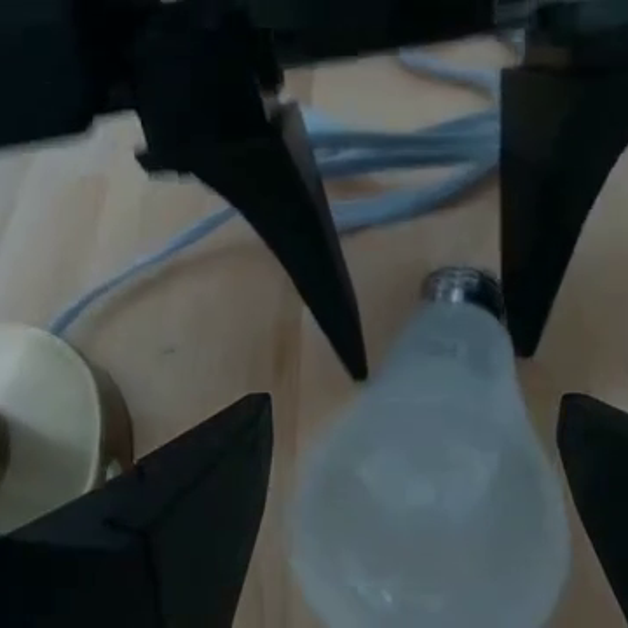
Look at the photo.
Image-frame vertical shift to point the fingers at the bulb = down
